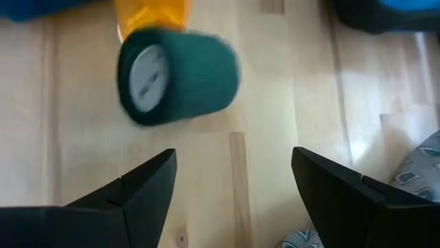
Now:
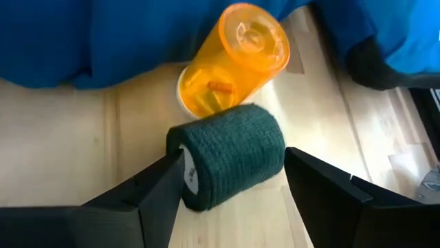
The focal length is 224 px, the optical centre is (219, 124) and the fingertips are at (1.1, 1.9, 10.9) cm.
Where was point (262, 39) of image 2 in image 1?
out of view
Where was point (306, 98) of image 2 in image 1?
[283, 43]
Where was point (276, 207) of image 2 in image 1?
[220, 154]
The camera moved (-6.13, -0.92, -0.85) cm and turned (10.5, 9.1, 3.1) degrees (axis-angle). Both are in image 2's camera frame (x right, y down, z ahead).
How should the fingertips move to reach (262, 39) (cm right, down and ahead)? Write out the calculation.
Same point in image 1: out of view, so can't triangulate
Depth ≈ 10.4 cm
Right of the camera = (x − centre x) × depth ÷ focal length = (262 − 219) × 10.4 ÷ 224 = 2.0 cm
Down from the camera = (y − centre y) × depth ÷ focal length = (39 − 124) × 10.4 ÷ 224 = -3.9 cm
From the fingertips = (right, down, depth) − fingertips = (2.0, -3.9, 10.4) − (1.1, 1.9, 10.9) = (0.9, -5.8, -0.5) cm
Between the fingers? no
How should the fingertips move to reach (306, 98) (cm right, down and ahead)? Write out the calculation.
Same point in image 1: (283, 43)
Lens distortion: small
Without the rotation = (283, 43) rotated by (-10.5, -9.1, -3.1) degrees = (241, 87)
Parallax in x = 241 − 306 = -65 px
Pixels from centre = 241 − 219 = 22 px
Depth = (focal length × move right − pixels from centre × move ahead) ÷ parallax = (224 × (-6.13) − 22 × (-0.85)) ÷ (-65) = (-1373.12 − (-18.7)) ÷ (-65) = -1354.42 ÷ (-65) = 20.8 cm
Right of the camera = (x − centre x) × depth ÷ focal length = (306 − 219) × 20.8 ÷ 224 = 8.1 cm
Down from the camera = (y − centre y) × depth ÷ focal length = (98 − 124) × 20.8 ÷ 224 = -2.4 cm
From the fingertips = (right, down, depth) − fingertips = (8.1, -2.4, 20.8) − (1.1, 1.9, 10.9) = (7.0, -4.3, 9.9) cm
Between the fingers? no
